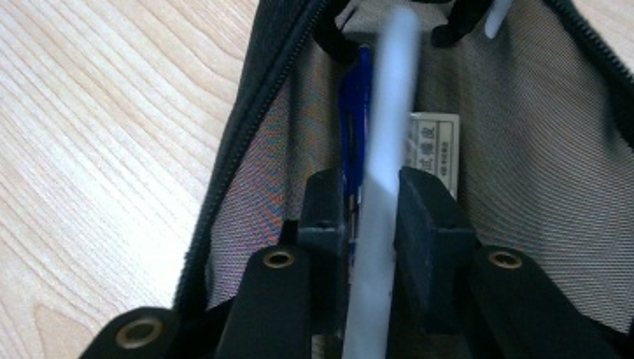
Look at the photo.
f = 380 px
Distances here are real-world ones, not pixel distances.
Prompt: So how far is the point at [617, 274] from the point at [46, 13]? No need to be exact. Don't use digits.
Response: twenty-six centimetres

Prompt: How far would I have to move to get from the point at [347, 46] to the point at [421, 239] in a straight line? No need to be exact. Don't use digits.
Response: ten centimetres

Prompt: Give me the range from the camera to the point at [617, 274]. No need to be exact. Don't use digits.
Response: twelve centimetres

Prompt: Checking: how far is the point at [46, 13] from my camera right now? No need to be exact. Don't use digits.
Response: nineteen centimetres

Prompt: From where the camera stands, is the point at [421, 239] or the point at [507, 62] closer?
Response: the point at [421, 239]

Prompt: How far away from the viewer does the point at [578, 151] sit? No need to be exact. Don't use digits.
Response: fourteen centimetres

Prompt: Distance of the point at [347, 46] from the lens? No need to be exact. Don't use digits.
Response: fifteen centimetres

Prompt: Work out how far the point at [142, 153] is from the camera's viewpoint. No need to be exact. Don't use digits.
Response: sixteen centimetres

